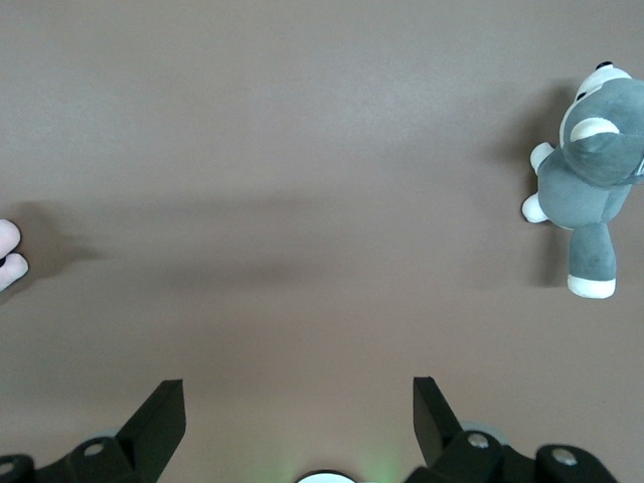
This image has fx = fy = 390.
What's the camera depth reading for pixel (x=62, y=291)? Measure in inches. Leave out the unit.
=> 24.3
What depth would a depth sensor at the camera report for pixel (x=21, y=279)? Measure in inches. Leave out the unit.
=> 24.2
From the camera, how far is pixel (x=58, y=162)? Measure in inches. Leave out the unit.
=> 22.4
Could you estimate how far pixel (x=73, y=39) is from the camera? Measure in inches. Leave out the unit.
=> 20.8
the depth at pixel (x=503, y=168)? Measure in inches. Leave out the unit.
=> 21.7
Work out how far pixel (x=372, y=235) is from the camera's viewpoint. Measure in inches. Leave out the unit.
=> 22.9
